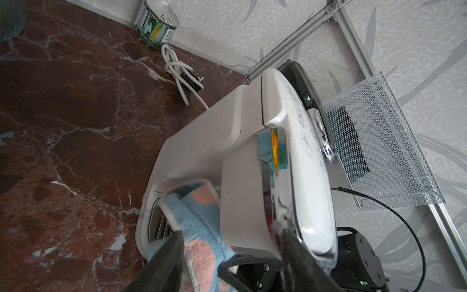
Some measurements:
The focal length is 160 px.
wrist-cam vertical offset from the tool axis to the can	14.7 centimeters up
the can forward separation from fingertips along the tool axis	33.8 centimeters
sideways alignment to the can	15.3 centimeters to the left
